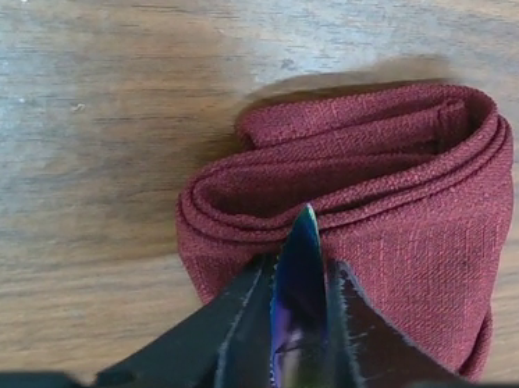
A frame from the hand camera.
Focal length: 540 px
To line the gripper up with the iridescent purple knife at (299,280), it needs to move 0.001 metres to the right.
